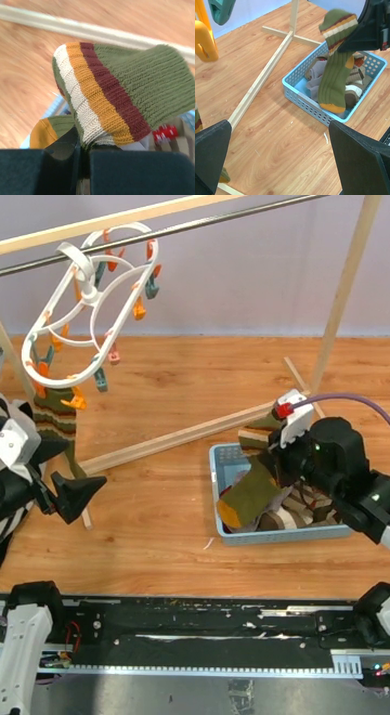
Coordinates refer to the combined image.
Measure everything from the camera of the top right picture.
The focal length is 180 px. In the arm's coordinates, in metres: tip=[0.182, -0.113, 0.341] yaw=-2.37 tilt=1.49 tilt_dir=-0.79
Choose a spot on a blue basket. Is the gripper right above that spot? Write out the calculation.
Blue basket: at (299, 98)
Going straight down, the gripper lands at: (279, 187)
Error right in the image ≈ 0.051 m
Error up in the image ≈ 0.220 m
Image right, in the arm's axes = (cos(yaw), sin(yaw)) = (cos(-2.37), sin(-2.37)) = (-0.717, -0.697)
Image up, in the arm's axes = (-sin(yaw), cos(yaw)) = (0.697, -0.717)
Move = error right × image right + error up × image up = 0.051 × (-0.717, -0.697) + 0.220 × (0.697, -0.717) = (0.117, -0.193) m
Target = tip + move = (0.182, -0.113) + (0.117, -0.193) = (0.299, -0.306) m
Distance to move = √(0.117² + (-0.193)²) = 0.226 m
Lined up (within 0.02 m)? 0.226 ≥ 0.02, so no
